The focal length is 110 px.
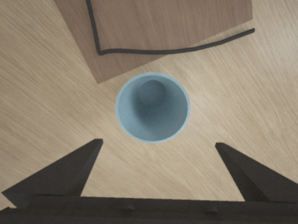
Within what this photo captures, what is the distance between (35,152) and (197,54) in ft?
1.397

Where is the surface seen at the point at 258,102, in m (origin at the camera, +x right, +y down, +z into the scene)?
(0.211, -0.019, 0.218)

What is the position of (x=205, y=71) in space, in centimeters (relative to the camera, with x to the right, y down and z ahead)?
(10.2, -7.3, 20.2)

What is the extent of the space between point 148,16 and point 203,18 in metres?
0.085

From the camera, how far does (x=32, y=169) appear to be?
0.993ft

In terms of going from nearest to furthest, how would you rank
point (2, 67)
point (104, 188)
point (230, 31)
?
1. point (230, 31)
2. point (2, 67)
3. point (104, 188)

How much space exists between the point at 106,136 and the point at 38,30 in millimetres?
223

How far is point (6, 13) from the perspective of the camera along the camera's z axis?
7.17 inches

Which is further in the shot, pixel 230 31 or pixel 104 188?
pixel 104 188

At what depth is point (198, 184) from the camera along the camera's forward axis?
0.988 ft

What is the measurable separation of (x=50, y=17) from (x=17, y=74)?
0.128 m

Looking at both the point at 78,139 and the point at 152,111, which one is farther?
the point at 78,139

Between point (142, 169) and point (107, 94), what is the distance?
203mm

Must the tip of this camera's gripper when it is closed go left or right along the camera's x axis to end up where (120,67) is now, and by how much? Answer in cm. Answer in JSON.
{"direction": "left", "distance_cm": 6.0}

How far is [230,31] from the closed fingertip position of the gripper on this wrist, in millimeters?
214

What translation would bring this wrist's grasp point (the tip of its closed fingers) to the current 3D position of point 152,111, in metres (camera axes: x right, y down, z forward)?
(-0.003, -0.026, 0.114)

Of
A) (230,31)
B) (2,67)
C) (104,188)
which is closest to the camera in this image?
(230,31)

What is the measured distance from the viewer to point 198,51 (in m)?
0.192

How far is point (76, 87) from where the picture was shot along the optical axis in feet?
0.724

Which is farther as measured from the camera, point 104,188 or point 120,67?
point 104,188

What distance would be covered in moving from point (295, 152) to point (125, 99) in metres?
0.394

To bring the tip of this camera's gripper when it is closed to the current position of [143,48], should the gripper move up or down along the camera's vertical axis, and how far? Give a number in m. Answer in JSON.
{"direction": "up", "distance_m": 0.132}

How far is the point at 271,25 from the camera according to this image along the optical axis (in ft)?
0.576

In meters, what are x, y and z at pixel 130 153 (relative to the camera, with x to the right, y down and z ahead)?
(-0.044, 0.101, 0.273)

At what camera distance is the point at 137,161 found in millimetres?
281

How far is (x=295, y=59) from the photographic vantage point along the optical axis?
0.625 feet

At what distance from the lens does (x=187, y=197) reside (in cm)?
32.1
